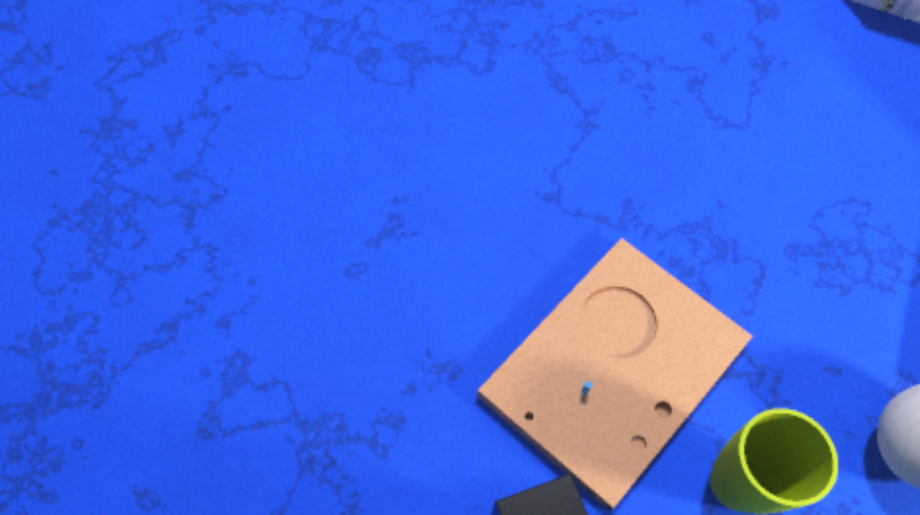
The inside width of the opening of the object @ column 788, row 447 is 0.047 meters.
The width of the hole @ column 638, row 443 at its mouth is 0.010 meters.
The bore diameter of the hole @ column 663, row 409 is 0.011 meters.
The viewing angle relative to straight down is 28 deg.
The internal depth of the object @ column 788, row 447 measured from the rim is 0.074 meters.
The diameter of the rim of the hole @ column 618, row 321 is 0.052 meters.
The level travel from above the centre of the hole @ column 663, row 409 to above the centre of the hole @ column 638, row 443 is 0.028 meters.
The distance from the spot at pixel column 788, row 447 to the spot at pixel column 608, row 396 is 0.108 meters.
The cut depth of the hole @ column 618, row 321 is 0.003 meters.
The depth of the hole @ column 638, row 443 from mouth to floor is 0.004 meters.
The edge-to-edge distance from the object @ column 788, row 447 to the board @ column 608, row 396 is 0.028 meters.
